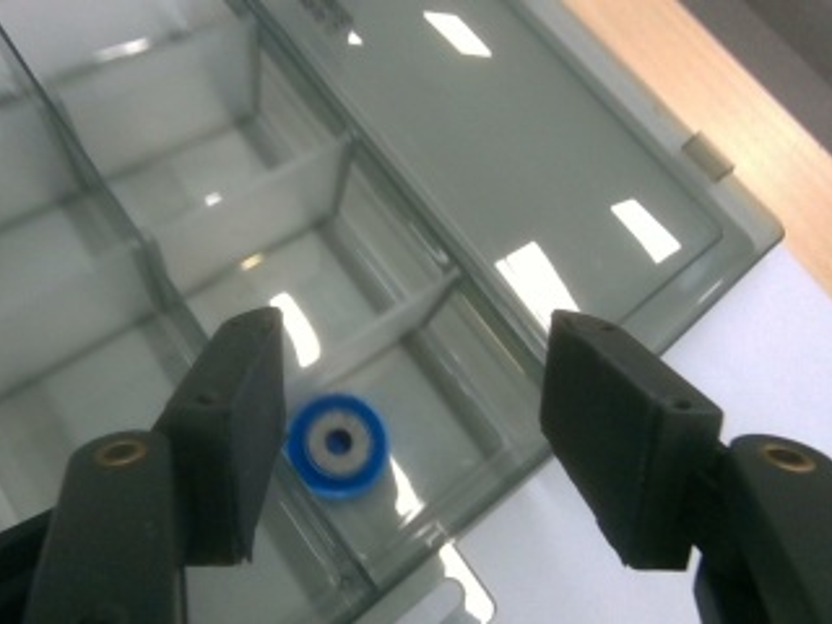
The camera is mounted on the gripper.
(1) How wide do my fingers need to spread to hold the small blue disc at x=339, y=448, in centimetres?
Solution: 2.7
